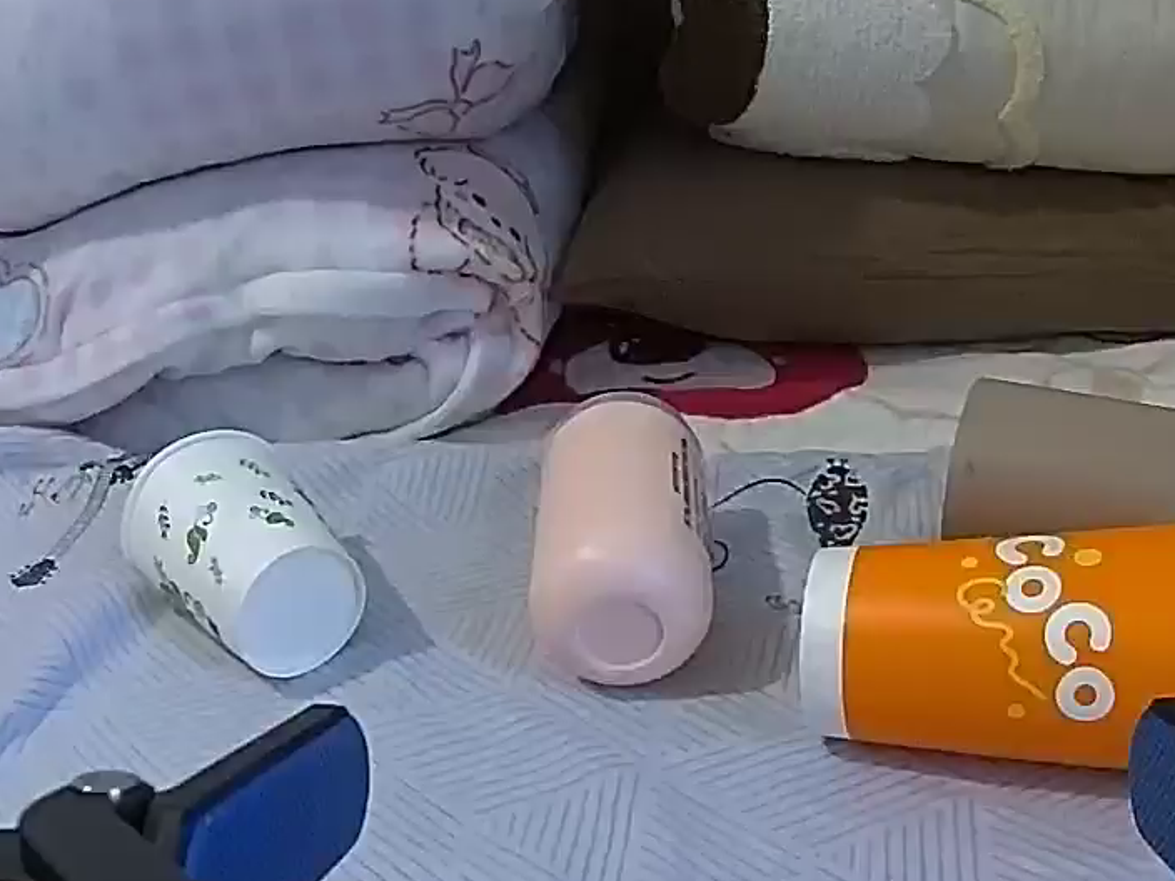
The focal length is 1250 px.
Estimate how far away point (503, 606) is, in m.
0.440
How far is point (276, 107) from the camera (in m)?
0.514
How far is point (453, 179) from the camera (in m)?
0.578
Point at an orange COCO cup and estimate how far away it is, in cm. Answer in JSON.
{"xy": [995, 644], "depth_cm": 33.1}
